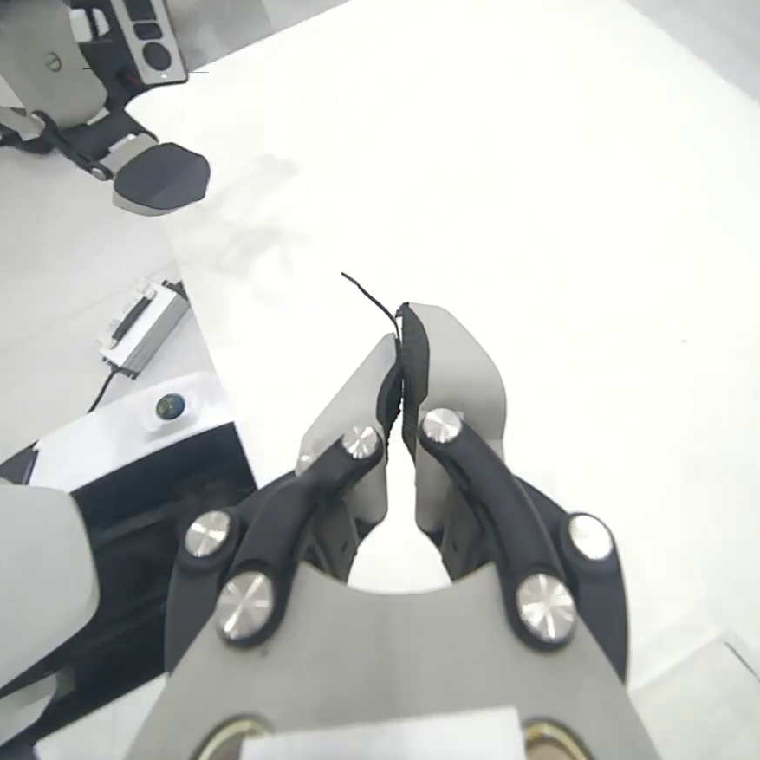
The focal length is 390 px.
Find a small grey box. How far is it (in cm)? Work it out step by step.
Position in the image: (137, 328)
Endpoints: (126, 311), (164, 340)
Size in the image = sqrt((164 - 126)^2 + (340 - 311)^2) = 48 px
Real size: about 10.4 cm
Depth = focal length * real size / size in the image = 390 * 10.4 / 48 = 84.5 cm
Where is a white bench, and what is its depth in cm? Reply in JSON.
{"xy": [584, 204], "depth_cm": 36.0}
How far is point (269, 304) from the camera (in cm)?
36.6
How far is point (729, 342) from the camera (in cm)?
31.2
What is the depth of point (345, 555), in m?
0.08
